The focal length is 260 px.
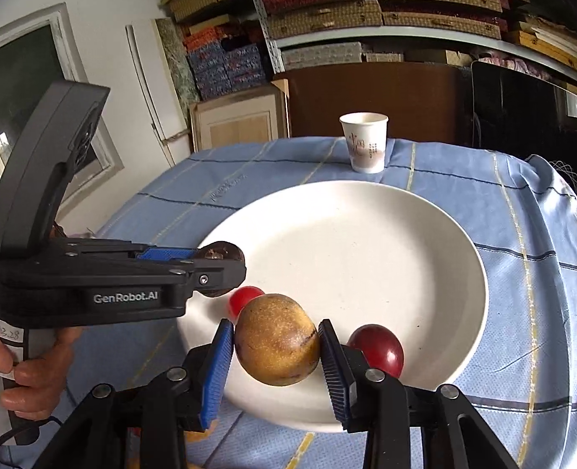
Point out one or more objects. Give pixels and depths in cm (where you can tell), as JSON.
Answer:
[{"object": "small red tomato", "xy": [244, 300]}, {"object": "dark red plum", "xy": [377, 347], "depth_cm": 12.4}, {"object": "brown-yellow round fruit", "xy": [276, 344], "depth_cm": 10.0}]

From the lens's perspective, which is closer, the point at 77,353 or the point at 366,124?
the point at 77,353

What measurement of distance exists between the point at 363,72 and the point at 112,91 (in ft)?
4.100

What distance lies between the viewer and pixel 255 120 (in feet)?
4.079

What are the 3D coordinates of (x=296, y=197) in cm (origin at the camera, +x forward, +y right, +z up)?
(29.4, 1.0, 4.2)

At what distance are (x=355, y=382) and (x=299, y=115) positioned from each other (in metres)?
1.290

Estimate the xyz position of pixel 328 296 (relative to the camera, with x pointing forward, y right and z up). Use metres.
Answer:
(0.209, 0.033, -0.051)

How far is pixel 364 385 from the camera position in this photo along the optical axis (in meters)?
0.067

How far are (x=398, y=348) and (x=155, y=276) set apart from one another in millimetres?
128

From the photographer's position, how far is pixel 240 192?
1.334 feet

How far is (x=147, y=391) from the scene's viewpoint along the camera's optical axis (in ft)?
0.187

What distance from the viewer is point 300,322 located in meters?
0.109

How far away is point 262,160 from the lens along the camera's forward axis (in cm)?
50.4

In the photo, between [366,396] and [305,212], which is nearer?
[366,396]

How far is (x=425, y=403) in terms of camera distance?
0.060 meters

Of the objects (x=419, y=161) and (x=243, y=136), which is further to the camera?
(x=243, y=136)

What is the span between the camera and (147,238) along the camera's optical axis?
35.9 cm
